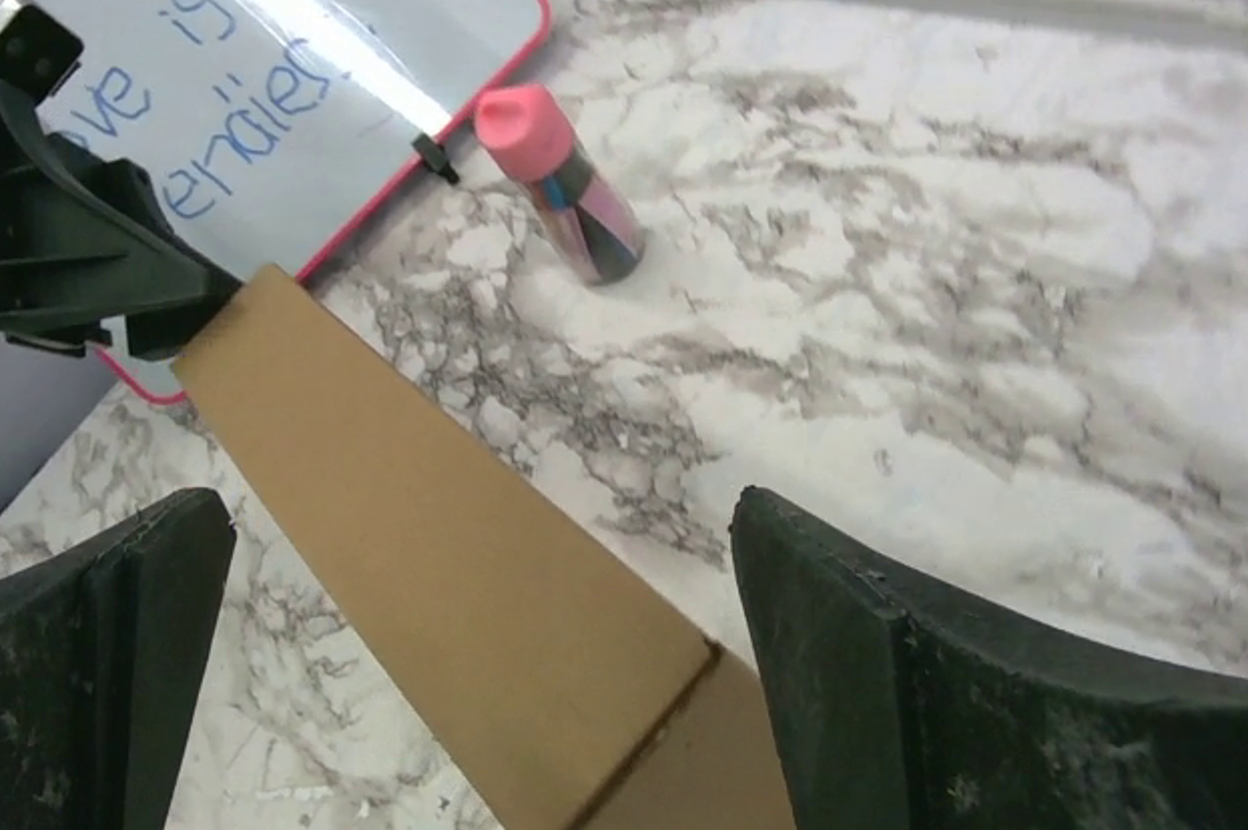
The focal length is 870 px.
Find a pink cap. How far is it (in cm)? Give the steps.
Location: (524, 129)
Endpoints: (496, 89), (552, 173)
Size in pixels = √((552 - 496)² + (173 - 89)²) = 101 px
True size ≈ 4.9 cm
Distance from the camera = focal length × true size / size in pixels = 870 × 4.9 / 101 = 42.2 cm
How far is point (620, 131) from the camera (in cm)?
57.9
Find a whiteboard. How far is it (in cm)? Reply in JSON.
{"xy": [299, 33], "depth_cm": 62.7}
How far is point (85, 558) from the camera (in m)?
0.106
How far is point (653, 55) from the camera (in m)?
0.605
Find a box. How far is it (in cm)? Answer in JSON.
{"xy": [594, 714], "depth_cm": 19.2}
